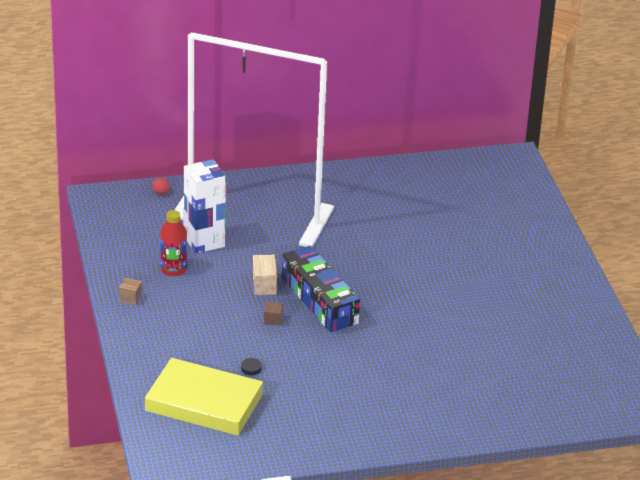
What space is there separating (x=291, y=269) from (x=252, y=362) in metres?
0.281

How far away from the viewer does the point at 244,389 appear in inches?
169.18

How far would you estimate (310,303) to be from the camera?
179.40 inches

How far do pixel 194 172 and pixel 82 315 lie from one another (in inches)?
29.90

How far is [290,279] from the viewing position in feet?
15.140

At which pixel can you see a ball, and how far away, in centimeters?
(161, 186), 486.3 centimeters

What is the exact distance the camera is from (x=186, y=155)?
503.3 cm

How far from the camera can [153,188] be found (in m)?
4.874

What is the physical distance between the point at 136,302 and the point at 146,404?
348mm

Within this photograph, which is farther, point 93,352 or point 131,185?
point 93,352

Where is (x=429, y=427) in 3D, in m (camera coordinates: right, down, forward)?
(0.218, 0.373, 4.278)

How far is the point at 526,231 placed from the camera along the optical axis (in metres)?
4.829

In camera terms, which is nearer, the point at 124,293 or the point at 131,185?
the point at 124,293

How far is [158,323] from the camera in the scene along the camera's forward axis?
4.512m

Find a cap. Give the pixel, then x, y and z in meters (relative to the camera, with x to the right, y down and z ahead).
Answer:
[251, 366], at (-0.140, 0.258, 4.392)

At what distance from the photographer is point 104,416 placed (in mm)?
5450

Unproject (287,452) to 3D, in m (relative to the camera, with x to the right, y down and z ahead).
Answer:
(-0.064, 0.415, 4.203)

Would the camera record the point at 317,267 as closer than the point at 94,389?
Yes

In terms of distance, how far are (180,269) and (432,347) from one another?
0.581 m
